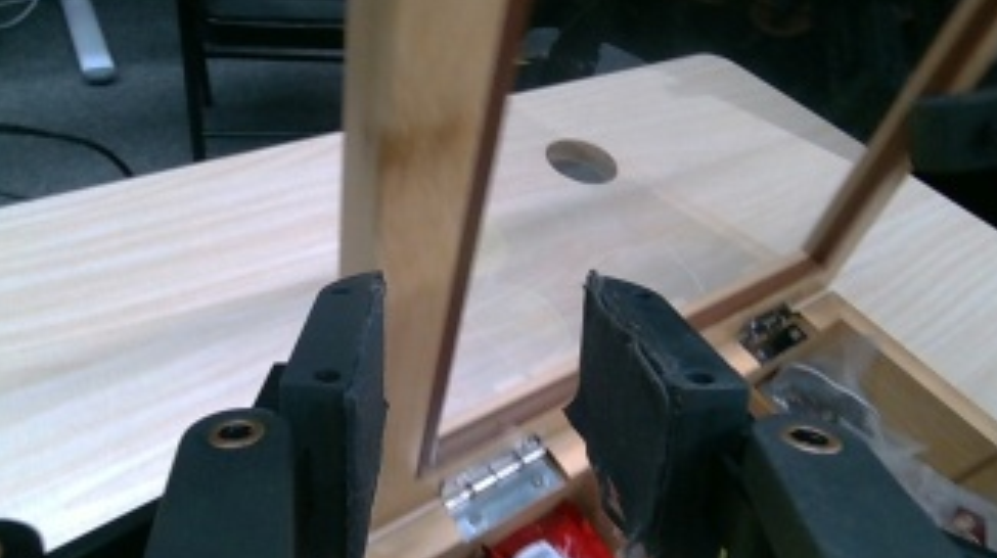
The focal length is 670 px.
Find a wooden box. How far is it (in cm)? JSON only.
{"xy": [842, 246], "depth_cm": 26.6}
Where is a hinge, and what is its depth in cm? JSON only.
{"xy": [489, 492], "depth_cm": 19.4}
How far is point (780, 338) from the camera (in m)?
0.26
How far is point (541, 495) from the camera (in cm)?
19.6
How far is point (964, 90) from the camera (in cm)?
21.3
